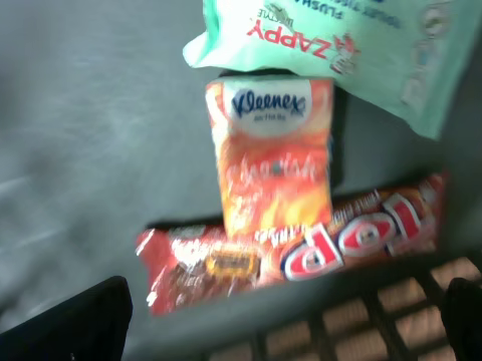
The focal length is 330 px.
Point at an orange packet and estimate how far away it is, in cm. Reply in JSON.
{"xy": [271, 111], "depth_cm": 13.4}
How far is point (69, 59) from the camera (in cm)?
14.3
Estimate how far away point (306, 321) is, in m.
0.20
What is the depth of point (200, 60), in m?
0.13
